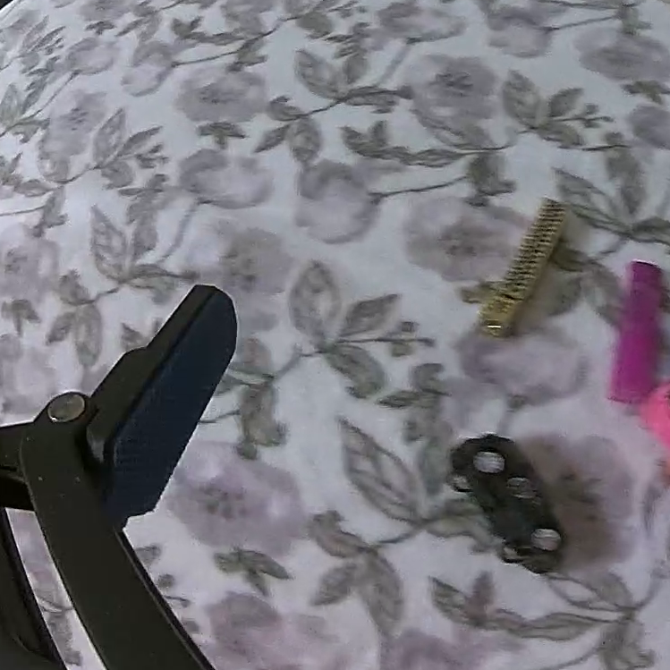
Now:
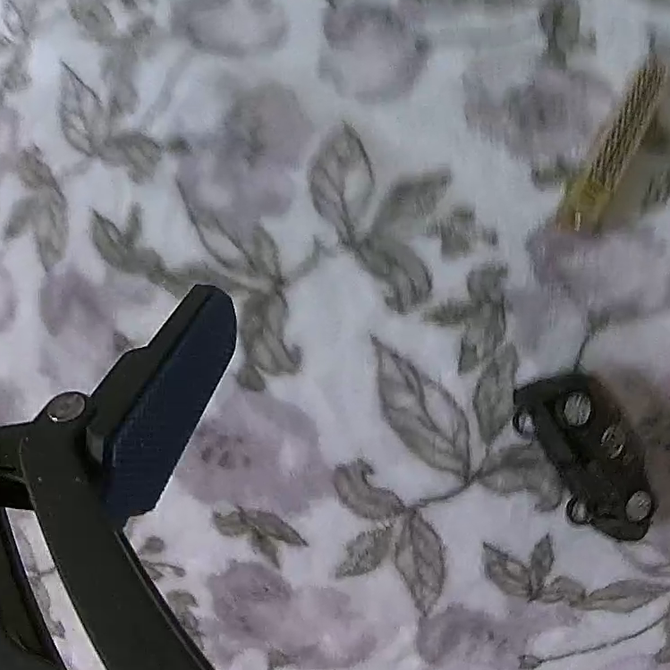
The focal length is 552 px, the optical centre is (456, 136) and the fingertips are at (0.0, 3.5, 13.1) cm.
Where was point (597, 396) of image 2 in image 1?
[509, 452]
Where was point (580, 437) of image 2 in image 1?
[494, 483]
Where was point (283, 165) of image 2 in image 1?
[270, 292]
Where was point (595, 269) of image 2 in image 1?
[514, 363]
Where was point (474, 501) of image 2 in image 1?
[422, 543]
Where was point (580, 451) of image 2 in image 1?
[497, 495]
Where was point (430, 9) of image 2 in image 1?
[382, 166]
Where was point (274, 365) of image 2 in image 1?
[265, 439]
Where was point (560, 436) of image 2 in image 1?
[482, 486]
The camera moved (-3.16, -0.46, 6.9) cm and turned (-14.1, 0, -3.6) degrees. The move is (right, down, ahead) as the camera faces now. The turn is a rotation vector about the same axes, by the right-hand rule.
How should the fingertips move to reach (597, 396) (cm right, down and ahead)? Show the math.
In image 1: (509, 452)
Lens distortion: too large to triangulate
Estimated depth ≈ 16.3 cm
Right of the camera ≈ 4.6 cm
Down from the camera ≈ 8.5 cm
From the fingertips = (right, down, depth) − fingertips = (4.6, 8.5, 16.3) − (0.0, 3.5, 13.1) = (4.6, 5.0, 3.2) cm
Would the fingertips close on that exact spot? no
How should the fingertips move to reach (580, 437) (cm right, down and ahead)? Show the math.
In image 1: (494, 483)
Lens distortion: too large to triangulate
Estimated depth ≈ 15.7 cm
Right of the camera ≈ 4.0 cm
Down from the camera ≈ 9.8 cm
From the fingertips = (right, down, depth) − fingertips = (4.0, 9.8, 15.7) − (0.0, 3.5, 13.1) = (4.0, 6.3, 2.6) cm
Would the fingertips close on that exact spot? no
